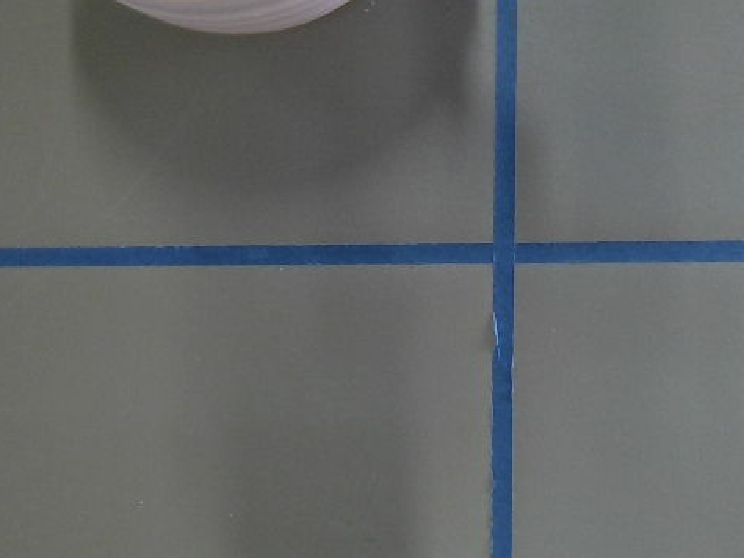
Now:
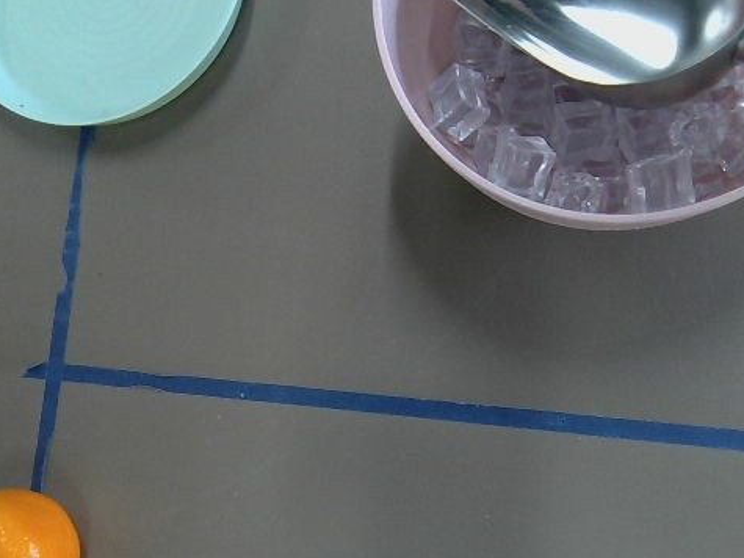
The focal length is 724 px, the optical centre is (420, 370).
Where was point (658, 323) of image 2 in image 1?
[349, 144]
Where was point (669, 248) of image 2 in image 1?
[354, 66]
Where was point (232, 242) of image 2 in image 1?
out of view
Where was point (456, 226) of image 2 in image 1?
[142, 64]
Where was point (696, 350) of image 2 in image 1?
[387, 167]
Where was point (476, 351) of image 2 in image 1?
[173, 192]
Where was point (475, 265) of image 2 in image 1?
[164, 103]
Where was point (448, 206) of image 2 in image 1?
[132, 43]
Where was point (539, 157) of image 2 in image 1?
out of view
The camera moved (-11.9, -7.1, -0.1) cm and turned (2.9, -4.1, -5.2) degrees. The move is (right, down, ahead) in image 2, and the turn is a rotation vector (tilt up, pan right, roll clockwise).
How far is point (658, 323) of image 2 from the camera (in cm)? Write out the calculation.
Match in image 1: (349, 144)
Lens distortion: small
Without the rotation = (349, 144) rotated by (-2.9, 4.1, 5.2) degrees = (420, 181)
Shift in x = 420 - 658 = -238 px
Pixels from centre = 420 - 420 = 0 px
Depth = (focal length · move right - pixels from centre · move ahead) / shift = (724 · (-11.9) - 0 · (-0.1)) / (-238) = (-8615.6 - 0) / (-238) = -8615.6 / (-238) = 36.2 cm
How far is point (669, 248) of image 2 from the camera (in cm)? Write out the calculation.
Match in image 1: (354, 66)
Lens distortion: small
Without the rotation = (354, 66) rotated by (-2.9, 4.1, 5.2) degrees = (432, 107)
Shift in x = 432 - 669 = -237 px
Pixels from centre = 432 - 420 = 12 px
Depth = (focal length · move right - pixels from centre · move ahead) / shift = (724 · (-11.9) - 12 · (-0.1)) / (-237) = (-8615.6 - (-1.2)) / (-237) = -8614.4 / (-237) = 36.3 cm
